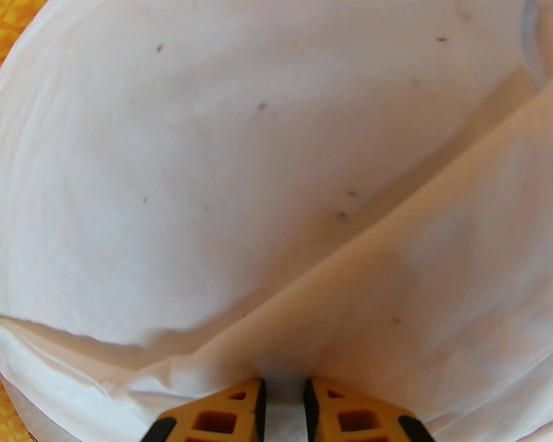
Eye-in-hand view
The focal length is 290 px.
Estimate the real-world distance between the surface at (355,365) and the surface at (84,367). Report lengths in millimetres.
145 mm

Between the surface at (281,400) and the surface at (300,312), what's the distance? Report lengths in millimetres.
38 mm

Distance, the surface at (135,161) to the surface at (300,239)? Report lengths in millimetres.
71 mm

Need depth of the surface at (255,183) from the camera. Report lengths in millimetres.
91 mm

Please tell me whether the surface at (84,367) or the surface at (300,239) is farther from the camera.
the surface at (84,367)

